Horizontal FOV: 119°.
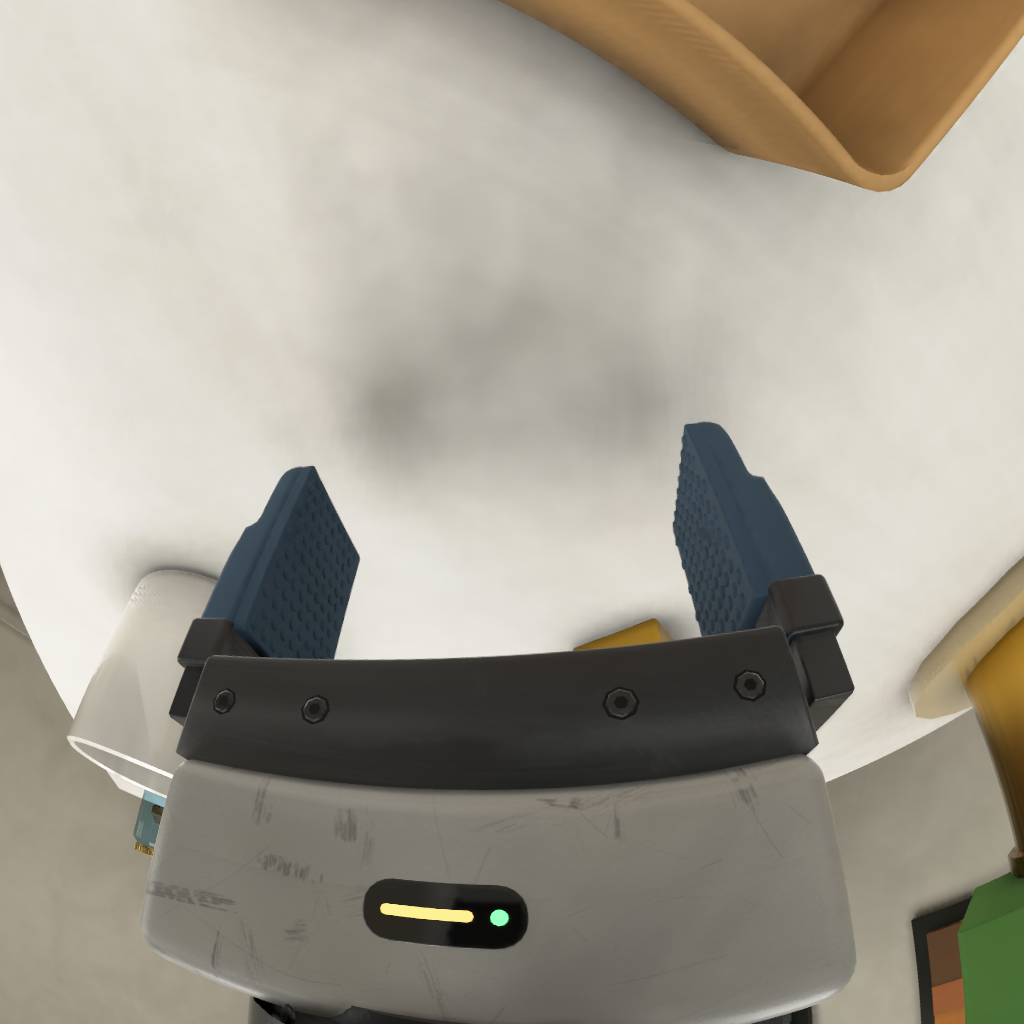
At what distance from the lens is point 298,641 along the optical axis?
106 millimetres

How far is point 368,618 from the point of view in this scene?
232mm

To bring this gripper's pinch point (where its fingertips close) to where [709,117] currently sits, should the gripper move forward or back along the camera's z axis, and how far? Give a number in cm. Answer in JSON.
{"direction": "back", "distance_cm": 5.9}

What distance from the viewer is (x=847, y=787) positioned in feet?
4.861

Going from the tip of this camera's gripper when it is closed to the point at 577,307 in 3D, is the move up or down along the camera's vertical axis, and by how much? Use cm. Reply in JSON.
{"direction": "up", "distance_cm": 5.2}

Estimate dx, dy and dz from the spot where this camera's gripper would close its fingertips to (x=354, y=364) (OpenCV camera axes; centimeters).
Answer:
(-4.4, -4.1, 0.7)

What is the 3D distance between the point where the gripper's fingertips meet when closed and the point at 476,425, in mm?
34

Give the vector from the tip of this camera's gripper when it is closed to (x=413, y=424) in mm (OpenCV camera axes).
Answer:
(-29, -24, 22)

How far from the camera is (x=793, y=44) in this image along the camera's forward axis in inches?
2.60

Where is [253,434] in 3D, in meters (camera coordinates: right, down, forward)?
(-0.091, -0.027, 0.155)

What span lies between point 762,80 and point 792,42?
2.76 inches

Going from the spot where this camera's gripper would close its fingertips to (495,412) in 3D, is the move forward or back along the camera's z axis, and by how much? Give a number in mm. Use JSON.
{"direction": "forward", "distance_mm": 19}

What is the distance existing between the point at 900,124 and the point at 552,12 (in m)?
0.067

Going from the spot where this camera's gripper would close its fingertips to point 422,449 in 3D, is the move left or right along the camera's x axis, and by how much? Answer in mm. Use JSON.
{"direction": "left", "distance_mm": 27}

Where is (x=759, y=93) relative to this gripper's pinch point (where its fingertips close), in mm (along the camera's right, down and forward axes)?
(38, -56, -86)

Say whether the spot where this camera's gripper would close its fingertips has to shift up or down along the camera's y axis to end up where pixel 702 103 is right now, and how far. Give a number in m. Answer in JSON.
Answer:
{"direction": "up", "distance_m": 0.075}

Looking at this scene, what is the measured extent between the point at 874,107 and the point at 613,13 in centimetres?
5.2

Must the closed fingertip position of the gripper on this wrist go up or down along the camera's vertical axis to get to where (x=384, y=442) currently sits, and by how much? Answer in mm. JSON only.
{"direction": "up", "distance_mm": 19}

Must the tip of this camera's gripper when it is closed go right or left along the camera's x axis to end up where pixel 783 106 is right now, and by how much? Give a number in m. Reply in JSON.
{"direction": "right", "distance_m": 0.040}

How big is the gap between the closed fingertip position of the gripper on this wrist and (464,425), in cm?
3.5
